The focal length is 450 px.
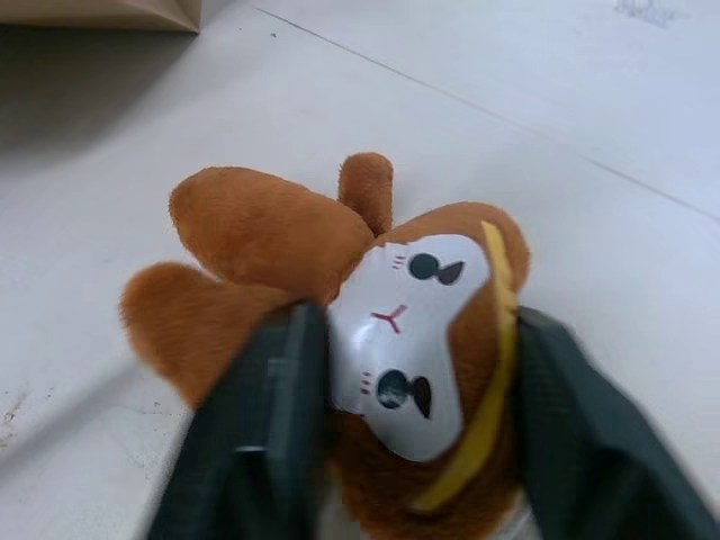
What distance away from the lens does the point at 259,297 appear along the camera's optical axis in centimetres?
9.6

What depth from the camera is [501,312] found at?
0.079m

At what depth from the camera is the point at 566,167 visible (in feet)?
0.530

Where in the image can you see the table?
[696, 101]

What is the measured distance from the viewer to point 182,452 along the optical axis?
0.062 metres

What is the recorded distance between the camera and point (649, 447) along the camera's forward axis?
62 mm

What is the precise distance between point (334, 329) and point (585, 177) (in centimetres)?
12.2

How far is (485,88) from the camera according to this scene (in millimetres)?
187

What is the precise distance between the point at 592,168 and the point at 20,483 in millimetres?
200

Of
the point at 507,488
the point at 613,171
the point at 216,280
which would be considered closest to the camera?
the point at 507,488

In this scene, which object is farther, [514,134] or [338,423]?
[514,134]

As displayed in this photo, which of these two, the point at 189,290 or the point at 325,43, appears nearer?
the point at 189,290

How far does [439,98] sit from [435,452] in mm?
150

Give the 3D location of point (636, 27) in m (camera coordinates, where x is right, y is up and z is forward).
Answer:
(0.141, 0.121, 0.219)

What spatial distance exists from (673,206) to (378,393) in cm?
13.9

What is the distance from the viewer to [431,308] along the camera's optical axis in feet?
0.259

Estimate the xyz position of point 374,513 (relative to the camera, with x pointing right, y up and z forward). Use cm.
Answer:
(0.3, -4.2, 7.6)

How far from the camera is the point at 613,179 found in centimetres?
15.9
